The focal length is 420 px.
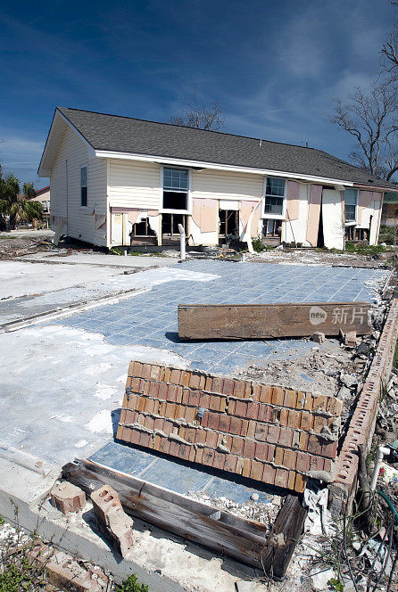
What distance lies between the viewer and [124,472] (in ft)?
9.94

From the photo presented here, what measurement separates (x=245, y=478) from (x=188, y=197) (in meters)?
16.0

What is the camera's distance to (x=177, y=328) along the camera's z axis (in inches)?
253

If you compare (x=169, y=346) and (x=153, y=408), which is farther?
(x=169, y=346)

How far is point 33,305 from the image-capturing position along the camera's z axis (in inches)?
311

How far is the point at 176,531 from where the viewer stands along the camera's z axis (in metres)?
2.43

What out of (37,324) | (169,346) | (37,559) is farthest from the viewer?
(37,324)

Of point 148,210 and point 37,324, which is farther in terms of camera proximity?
point 148,210

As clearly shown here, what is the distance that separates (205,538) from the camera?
2.36 m

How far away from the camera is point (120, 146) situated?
16026 mm

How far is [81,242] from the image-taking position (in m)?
19.6

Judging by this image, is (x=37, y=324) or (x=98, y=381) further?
(x=37, y=324)

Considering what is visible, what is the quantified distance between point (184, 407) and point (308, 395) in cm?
93

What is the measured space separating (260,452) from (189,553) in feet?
2.61

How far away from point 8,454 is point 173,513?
59.1 inches

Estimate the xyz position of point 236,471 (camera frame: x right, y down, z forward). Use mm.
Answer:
(264, 1218, 2877)

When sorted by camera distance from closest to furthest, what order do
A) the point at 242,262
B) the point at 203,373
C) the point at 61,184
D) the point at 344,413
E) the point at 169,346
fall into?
the point at 203,373 → the point at 344,413 → the point at 169,346 → the point at 242,262 → the point at 61,184

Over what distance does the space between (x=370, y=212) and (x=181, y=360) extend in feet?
72.6

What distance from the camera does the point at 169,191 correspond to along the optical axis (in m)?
17.5

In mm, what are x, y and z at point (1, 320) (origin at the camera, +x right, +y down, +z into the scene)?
(-3184, 401, 6911)

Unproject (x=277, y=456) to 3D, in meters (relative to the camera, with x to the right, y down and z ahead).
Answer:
(0.53, 1.09, 2.80)

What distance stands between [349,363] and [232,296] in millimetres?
3795

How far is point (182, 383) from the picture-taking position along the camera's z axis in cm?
317
